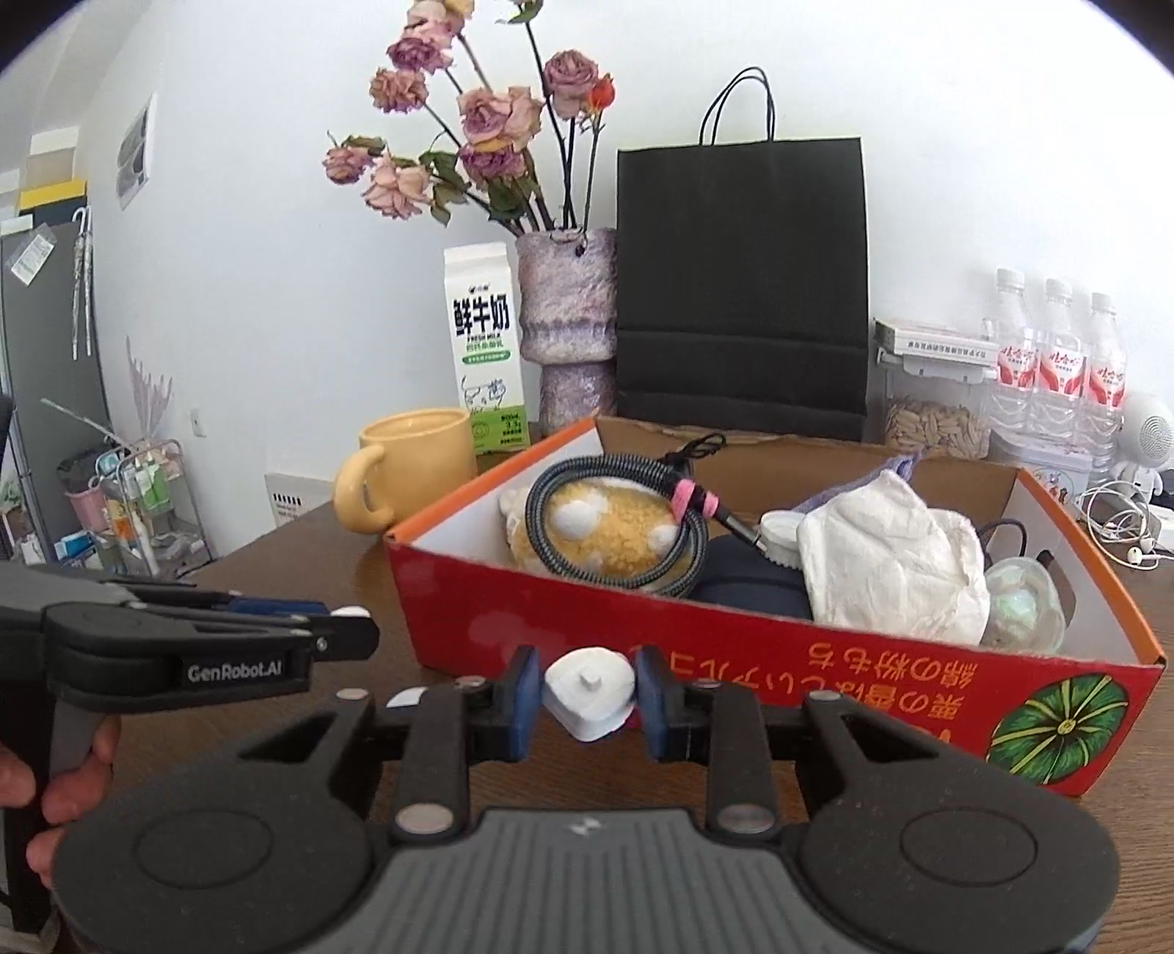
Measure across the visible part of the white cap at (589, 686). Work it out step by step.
Physical span ~ 2.2 cm
Edge pixels: (562, 656), (622, 724)
Apparent span = sqrt((622 - 562)**2 + (724 - 656)**2) = 91 px
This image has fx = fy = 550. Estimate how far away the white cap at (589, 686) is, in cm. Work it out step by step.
Depth = focal length * physical span / apparent span = 550 * 2.2 / 91 = 13.3 cm
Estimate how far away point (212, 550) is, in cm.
149.6
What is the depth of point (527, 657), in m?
0.12
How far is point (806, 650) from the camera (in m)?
0.16
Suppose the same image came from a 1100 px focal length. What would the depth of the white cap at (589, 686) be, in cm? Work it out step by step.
Depth = focal length * physical span / apparent span = 1100 * 2.2 / 91 = 26.6 cm
